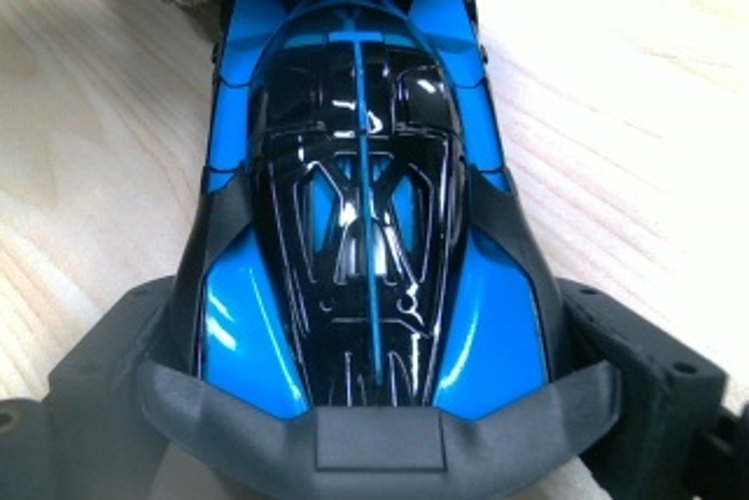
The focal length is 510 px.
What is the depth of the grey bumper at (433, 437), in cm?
6.4
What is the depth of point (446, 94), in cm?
8.7
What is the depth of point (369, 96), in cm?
8.1
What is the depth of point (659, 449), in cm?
6.3
